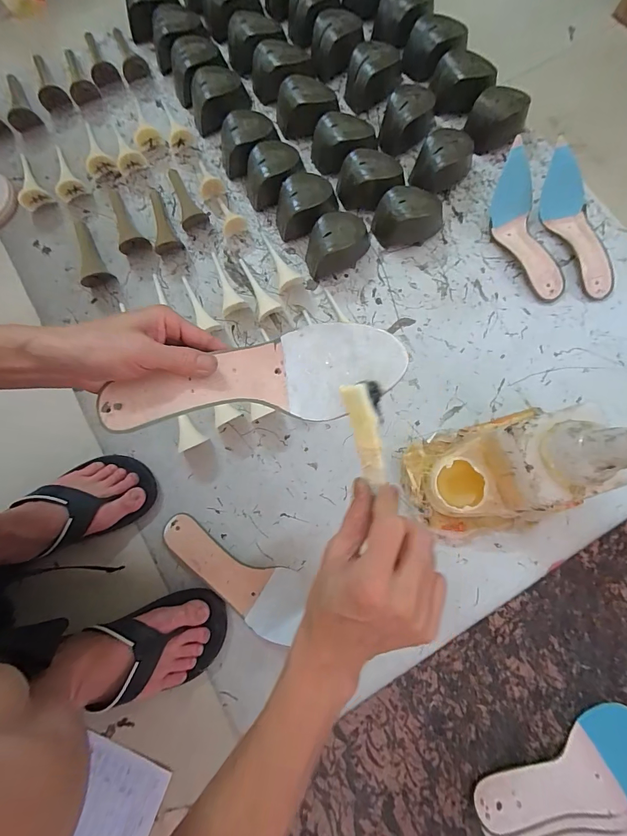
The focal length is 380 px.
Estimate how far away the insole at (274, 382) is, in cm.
32.4
